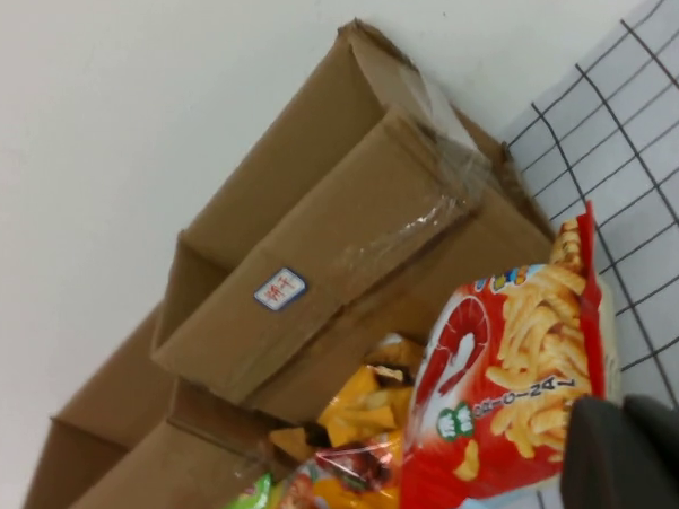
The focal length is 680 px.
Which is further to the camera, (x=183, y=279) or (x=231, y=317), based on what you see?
(x=183, y=279)

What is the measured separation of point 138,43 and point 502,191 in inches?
12.81

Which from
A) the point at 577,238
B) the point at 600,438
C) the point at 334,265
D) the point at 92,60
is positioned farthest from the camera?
the point at 92,60

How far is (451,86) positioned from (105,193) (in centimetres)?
34.6

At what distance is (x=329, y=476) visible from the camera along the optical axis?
1.587 ft

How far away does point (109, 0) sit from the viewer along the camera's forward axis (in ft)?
1.84

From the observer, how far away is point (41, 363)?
2.692 ft

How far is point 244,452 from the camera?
1.884 feet

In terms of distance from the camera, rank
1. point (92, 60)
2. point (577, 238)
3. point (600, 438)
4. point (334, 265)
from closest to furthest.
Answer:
point (600, 438)
point (577, 238)
point (334, 265)
point (92, 60)

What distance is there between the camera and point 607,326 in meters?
0.36

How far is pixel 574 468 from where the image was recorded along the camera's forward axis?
0.367 ft

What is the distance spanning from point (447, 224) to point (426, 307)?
3.37 inches

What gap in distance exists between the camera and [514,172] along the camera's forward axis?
0.58 m

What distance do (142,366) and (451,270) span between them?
452mm

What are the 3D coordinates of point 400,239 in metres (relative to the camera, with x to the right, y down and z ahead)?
(0.042, -0.010, 0.472)

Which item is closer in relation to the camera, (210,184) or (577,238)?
(577,238)

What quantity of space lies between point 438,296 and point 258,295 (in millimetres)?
138

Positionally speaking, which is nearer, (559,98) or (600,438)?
(600,438)

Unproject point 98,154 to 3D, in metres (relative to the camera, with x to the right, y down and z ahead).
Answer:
(-0.225, -0.094, 0.647)

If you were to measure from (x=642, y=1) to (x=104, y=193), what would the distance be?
51.5 centimetres

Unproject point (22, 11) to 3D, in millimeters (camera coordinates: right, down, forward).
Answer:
(-258, -197, 565)

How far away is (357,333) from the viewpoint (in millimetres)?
539

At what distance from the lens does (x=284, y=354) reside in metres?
0.54
